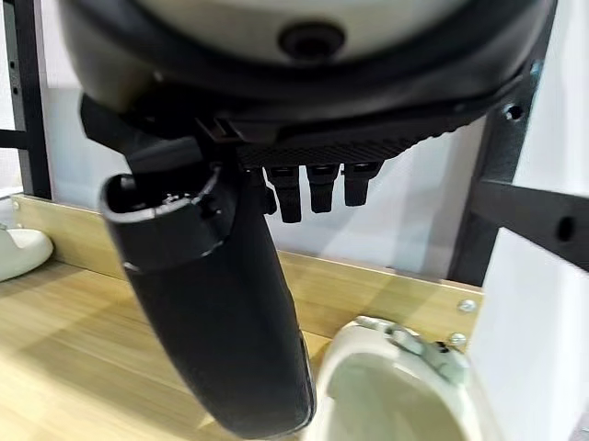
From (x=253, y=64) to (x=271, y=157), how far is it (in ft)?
0.09

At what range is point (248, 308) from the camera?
6.8 centimetres

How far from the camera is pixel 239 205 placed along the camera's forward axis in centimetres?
6.4

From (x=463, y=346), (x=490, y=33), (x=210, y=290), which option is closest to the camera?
(x=490, y=33)

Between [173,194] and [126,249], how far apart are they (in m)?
0.01

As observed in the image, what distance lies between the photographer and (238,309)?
6.7cm

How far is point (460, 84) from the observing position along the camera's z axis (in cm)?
4.9

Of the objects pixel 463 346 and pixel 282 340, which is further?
pixel 463 346

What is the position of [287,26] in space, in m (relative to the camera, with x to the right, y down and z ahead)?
(-0.001, -0.031, 0.042)

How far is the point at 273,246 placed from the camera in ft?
0.25

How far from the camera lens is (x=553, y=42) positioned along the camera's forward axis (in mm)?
211

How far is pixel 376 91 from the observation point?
50 millimetres

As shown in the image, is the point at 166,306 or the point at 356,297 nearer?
the point at 166,306

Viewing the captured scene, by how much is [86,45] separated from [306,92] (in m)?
0.04

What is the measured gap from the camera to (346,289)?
28.5 centimetres

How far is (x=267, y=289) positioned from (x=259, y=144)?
36mm

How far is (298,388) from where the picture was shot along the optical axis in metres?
0.09

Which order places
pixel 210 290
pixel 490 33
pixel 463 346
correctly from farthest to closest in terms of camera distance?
pixel 463 346
pixel 210 290
pixel 490 33

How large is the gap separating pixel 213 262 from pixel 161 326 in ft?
0.07

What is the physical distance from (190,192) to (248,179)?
0.01 meters

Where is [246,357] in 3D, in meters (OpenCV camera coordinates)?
(-0.012, 0.034, 0.074)

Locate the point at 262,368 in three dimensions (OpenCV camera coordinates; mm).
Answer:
(-8, 38, 76)

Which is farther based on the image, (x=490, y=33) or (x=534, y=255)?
(x=534, y=255)
